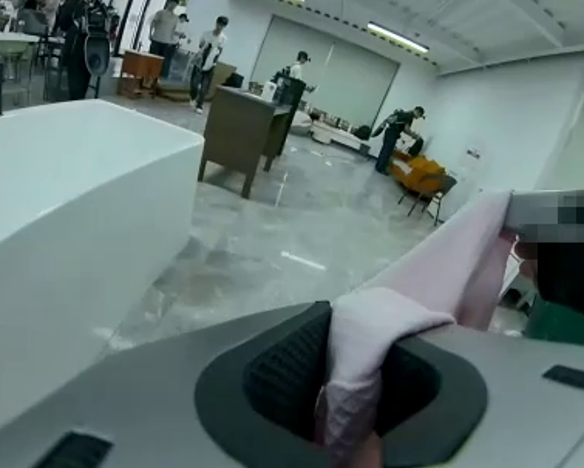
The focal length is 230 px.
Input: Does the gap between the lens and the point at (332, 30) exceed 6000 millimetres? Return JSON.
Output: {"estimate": false}
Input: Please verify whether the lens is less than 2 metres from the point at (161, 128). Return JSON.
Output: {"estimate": true}
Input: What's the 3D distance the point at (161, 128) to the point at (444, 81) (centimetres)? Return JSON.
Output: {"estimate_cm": 572.5}
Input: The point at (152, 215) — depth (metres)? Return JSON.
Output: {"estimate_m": 0.804}
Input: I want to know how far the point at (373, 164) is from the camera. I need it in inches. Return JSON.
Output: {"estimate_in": 191.8}
